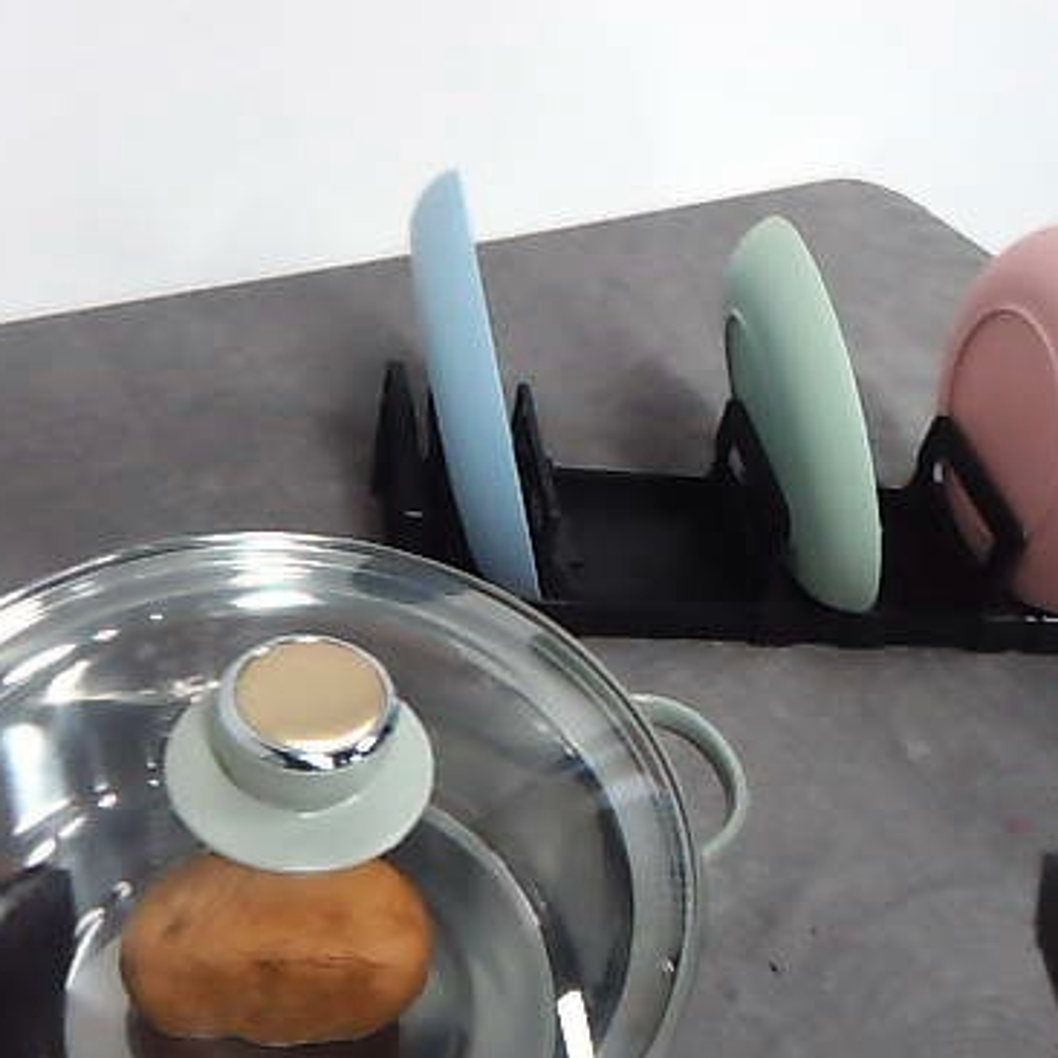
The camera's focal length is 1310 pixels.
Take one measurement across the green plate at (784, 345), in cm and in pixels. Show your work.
Physical span ≈ 19.0 cm
Edges: (755, 230), (850, 612)
Span in pixels = sqrt((850 - 755)^2 + (612 - 230)^2) = 394 px
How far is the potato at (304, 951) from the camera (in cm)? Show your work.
Physical span ≈ 9.3 cm
Edges: (122, 945), (431, 956)
Span in pixels = sqrt((431 - 122)^2 + (956 - 945)^2) = 309 px
Depth = focal length * physical span / span in pixels = 1310 * 9.3 / 309 = 39.4 cm
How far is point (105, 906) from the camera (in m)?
0.449
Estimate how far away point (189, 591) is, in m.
0.440
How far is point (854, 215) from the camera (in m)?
1.104
